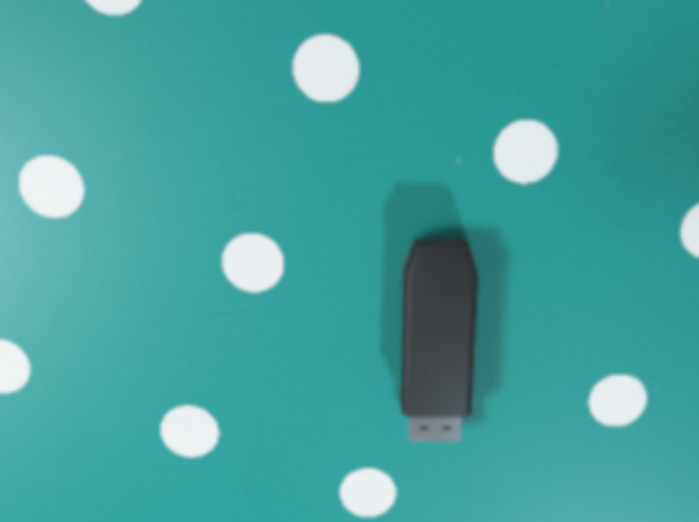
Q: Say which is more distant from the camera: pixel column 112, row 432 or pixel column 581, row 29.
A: pixel column 112, row 432
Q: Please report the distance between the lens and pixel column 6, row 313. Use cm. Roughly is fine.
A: 20
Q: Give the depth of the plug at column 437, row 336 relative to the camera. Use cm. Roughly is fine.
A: 19
